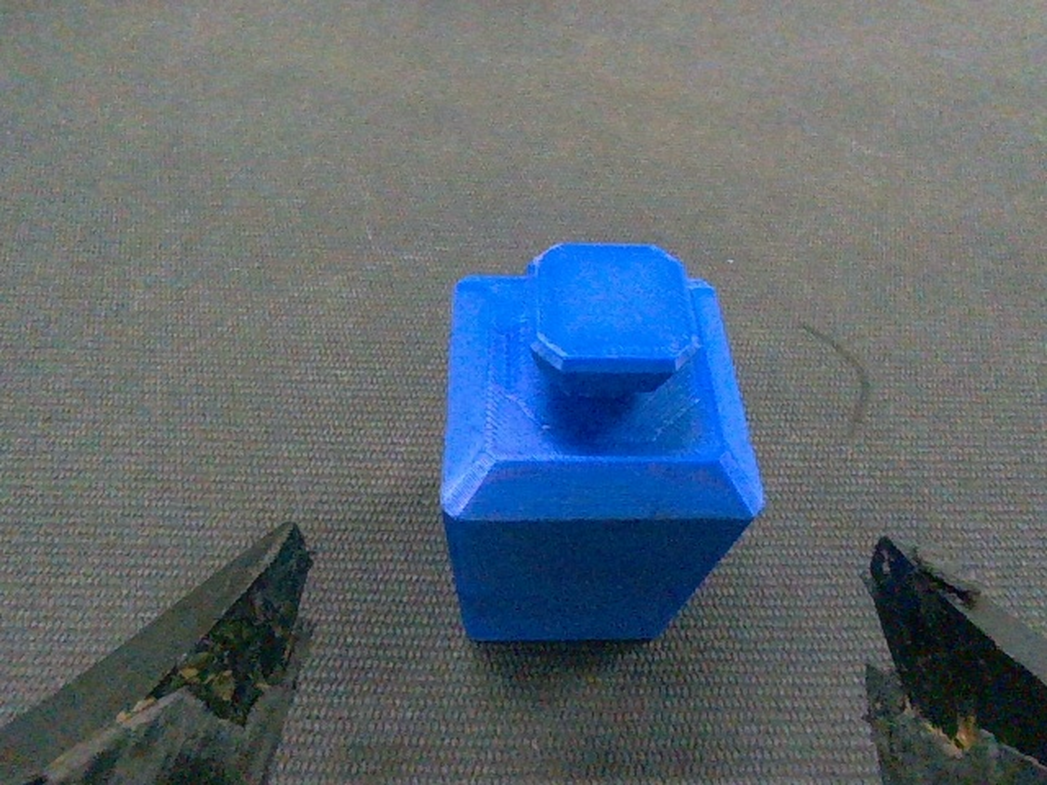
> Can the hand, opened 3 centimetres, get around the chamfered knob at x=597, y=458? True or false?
false
